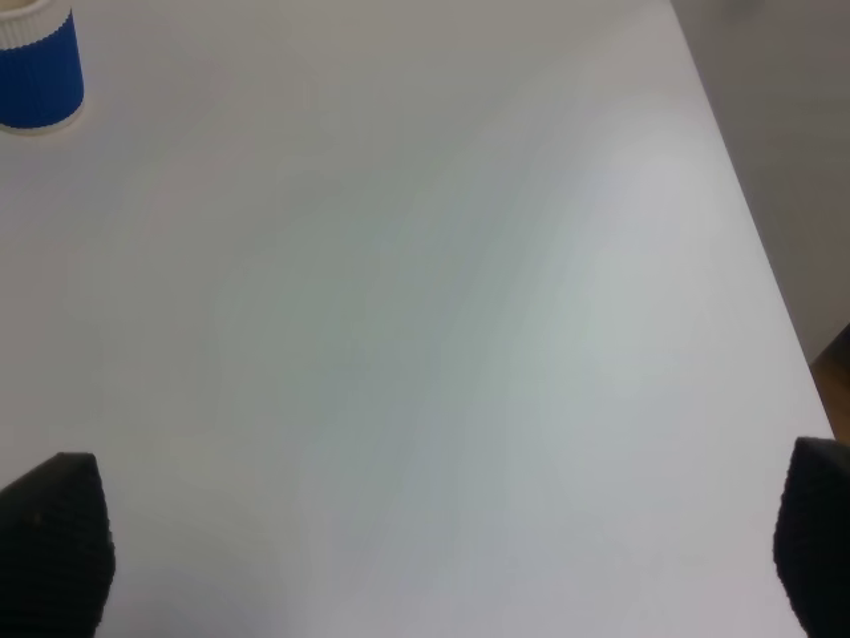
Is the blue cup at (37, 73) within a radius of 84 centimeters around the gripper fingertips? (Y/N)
Y
